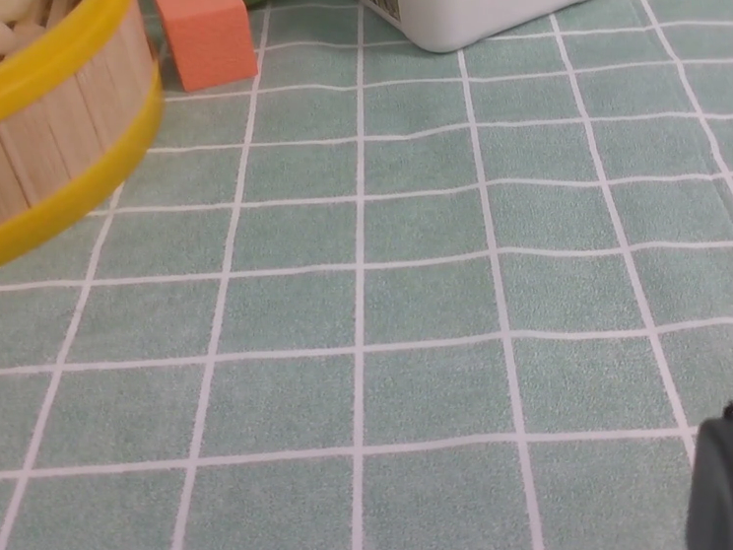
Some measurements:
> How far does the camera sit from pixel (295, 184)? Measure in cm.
about 36.0 centimeters
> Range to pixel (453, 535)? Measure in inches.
about 9.5 inches
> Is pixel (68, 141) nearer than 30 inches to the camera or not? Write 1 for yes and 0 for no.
1
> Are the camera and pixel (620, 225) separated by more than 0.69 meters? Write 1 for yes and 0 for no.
0
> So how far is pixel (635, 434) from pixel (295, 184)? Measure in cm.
about 16.9 centimeters
